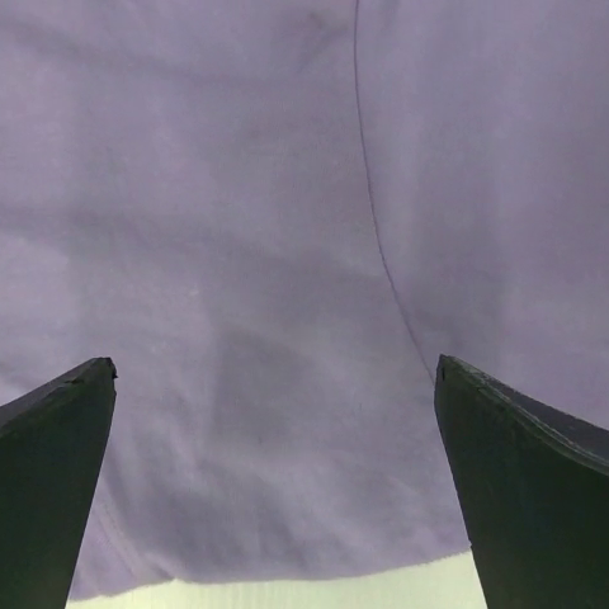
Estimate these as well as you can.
After a 2 in push forward along its pointing axis, is the end effector still shy of the cloth located at (263, 197)?
yes
